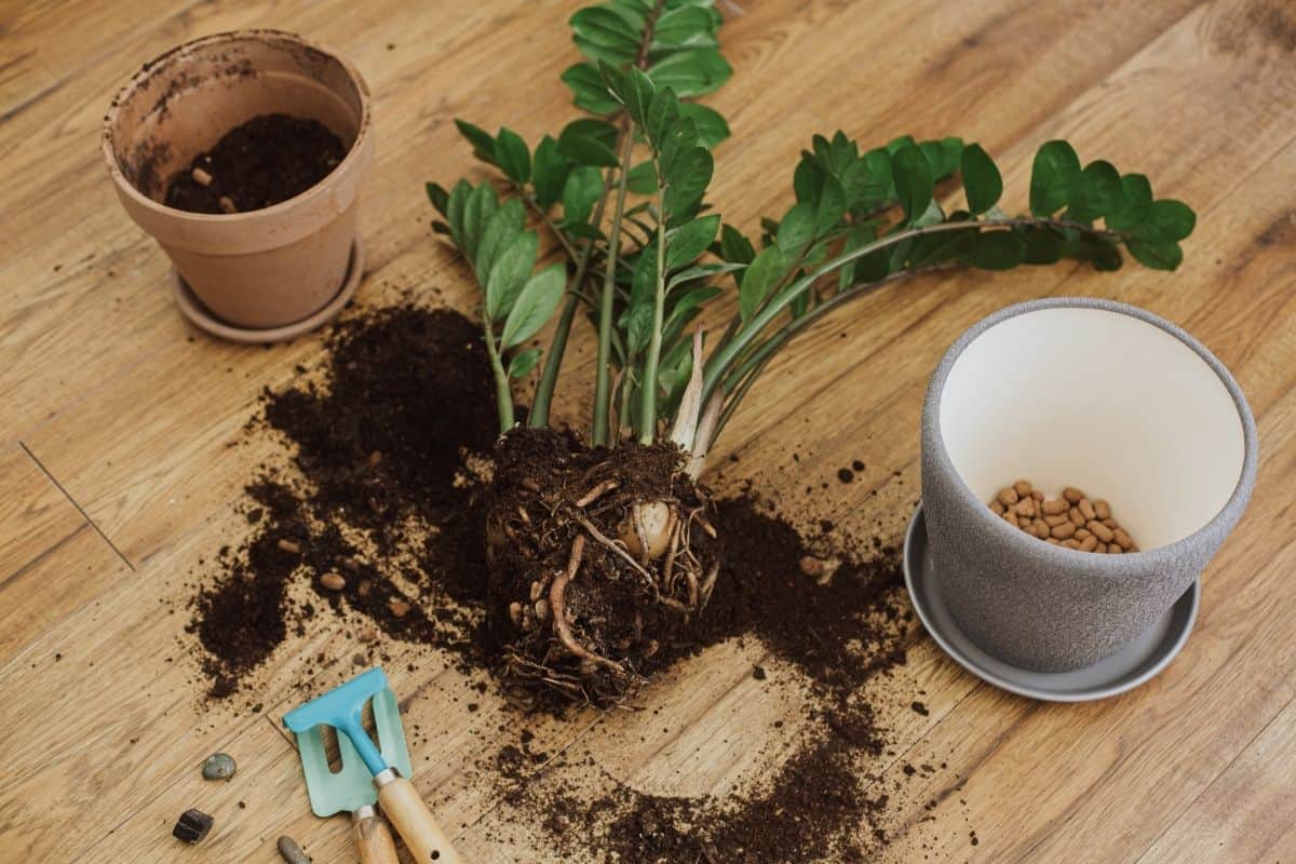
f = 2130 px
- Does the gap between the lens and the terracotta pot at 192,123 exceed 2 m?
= no
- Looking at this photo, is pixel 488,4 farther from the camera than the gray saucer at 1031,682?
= yes
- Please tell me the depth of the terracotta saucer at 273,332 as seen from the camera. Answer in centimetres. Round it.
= 132
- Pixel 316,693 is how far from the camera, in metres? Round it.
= 1.19
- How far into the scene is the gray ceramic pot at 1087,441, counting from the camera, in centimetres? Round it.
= 121
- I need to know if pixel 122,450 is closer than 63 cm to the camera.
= no
